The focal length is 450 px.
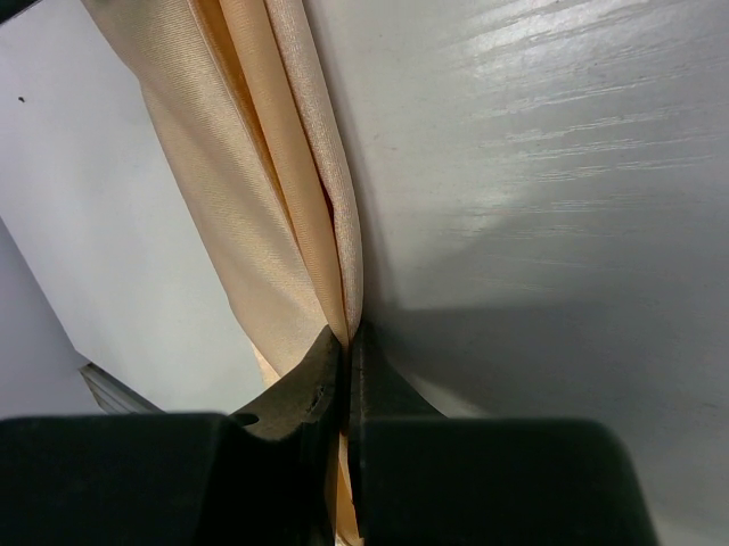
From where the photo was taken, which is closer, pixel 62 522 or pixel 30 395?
pixel 62 522

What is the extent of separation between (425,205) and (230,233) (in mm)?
82

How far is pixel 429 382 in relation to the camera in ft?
0.466

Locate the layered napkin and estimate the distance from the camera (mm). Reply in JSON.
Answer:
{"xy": [251, 171], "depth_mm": 141}

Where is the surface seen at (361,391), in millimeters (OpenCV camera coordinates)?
(-1, 23, 89)

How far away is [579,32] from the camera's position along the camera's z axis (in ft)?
0.250

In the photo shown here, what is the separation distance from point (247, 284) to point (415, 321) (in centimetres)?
7.3

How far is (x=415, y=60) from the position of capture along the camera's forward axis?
0.323 feet

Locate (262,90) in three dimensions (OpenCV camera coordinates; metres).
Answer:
(-0.027, -0.049, 0.118)

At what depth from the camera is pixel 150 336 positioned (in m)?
0.323

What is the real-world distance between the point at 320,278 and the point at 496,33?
0.252 feet

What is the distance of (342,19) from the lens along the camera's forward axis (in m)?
0.106

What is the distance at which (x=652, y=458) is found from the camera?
102mm

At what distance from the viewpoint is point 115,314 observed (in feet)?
1.209

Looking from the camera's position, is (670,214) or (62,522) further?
(670,214)

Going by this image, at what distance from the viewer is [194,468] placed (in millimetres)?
31

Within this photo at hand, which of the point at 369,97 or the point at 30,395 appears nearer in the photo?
the point at 369,97

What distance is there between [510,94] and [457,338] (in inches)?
2.57
